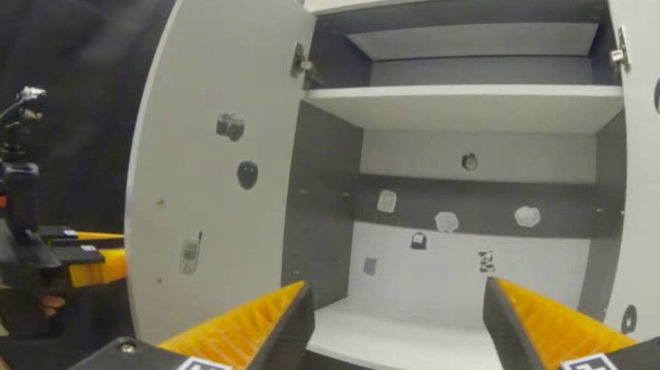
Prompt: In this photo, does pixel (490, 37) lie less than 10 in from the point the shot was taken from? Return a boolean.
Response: False

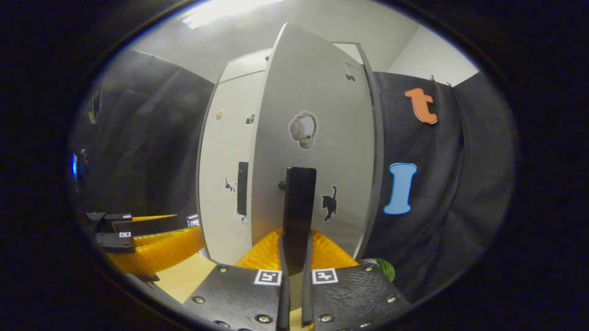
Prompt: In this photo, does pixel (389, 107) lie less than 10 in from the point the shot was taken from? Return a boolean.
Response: False

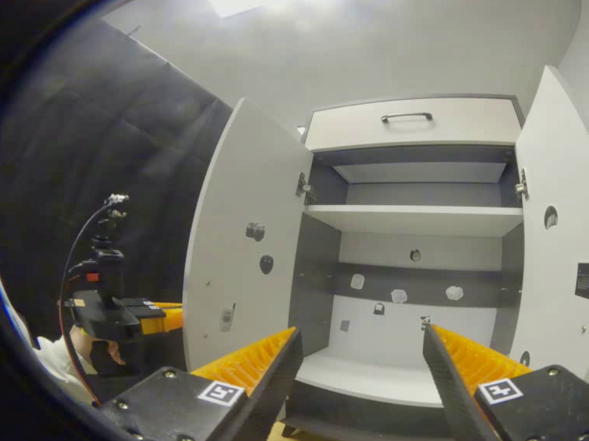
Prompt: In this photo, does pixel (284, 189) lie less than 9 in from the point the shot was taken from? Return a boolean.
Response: False

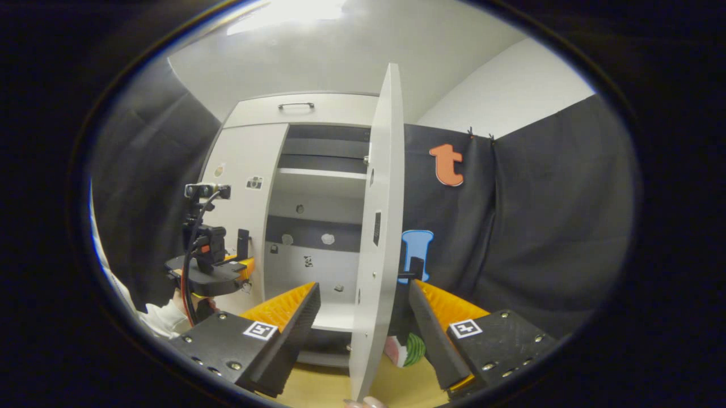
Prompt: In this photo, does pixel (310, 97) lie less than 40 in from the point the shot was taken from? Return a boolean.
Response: True

